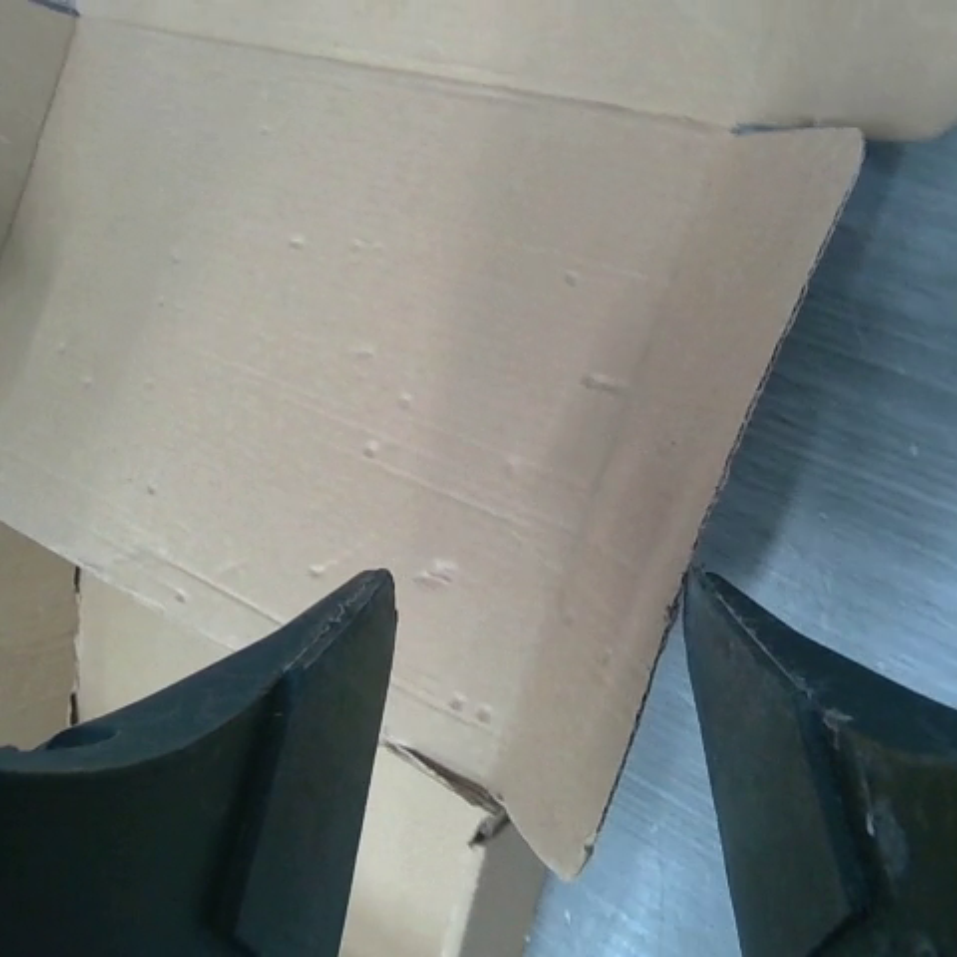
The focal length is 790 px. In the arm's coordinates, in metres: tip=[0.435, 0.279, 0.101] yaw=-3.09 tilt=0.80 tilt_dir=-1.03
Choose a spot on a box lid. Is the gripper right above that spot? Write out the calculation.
Box lid: at (329, 318)
Where the gripper would land: (611, 534)
Offset right in the picture ≈ -0.096 m
Offset up in the picture ≈ 0.052 m
Picture right, in the arm's axes = (cos(yaw), sin(yaw)) = (cos(-3.09), sin(-3.09)) = (-0.999, -0.052)
Picture up, in the arm's axes = (-sin(yaw), cos(yaw)) = (0.052, -0.999)
Move = offset right × picture right + offset up × picture up = -0.096 × (-0.999, -0.052) + 0.052 × (0.052, -0.999) = (0.099, -0.047) m
Target = tip + move = (0.435, 0.279) + (0.099, -0.047) = (0.534, 0.232) m
Length of the move = √(0.099² + (-0.047)²) = 0.110 m
Lined up (within 0.02 m)? 0.110 ≥ 0.02, so no
